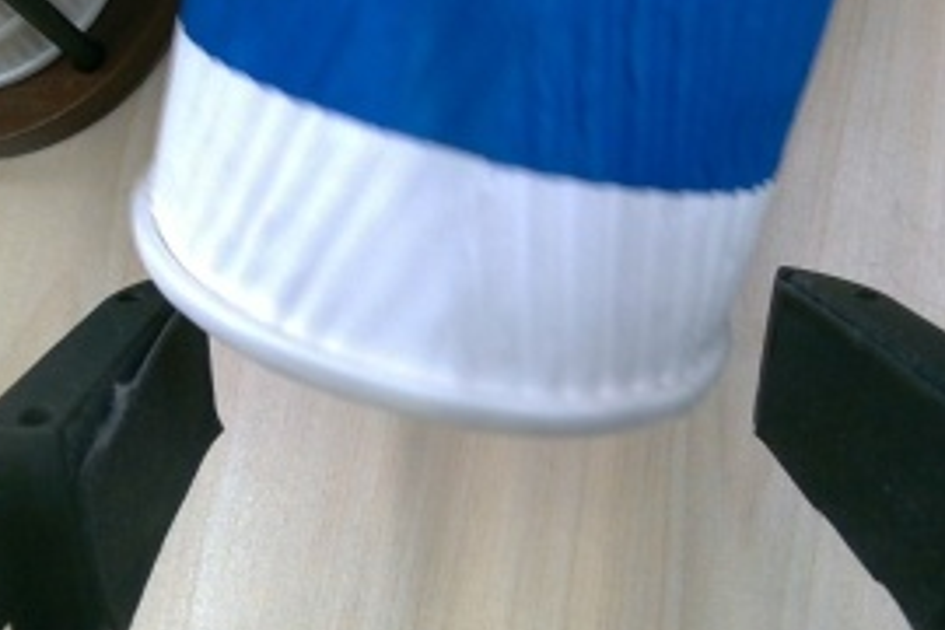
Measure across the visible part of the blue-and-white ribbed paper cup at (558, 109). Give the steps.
True size ≈ 6.0 cm
Opposite edges: (179, 24), (780, 159)
Size in pixels = √((780 - 179)² + (159 - 24)²) = 616 px
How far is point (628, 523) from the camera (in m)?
0.17
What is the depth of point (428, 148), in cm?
6.4
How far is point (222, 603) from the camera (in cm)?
17.1
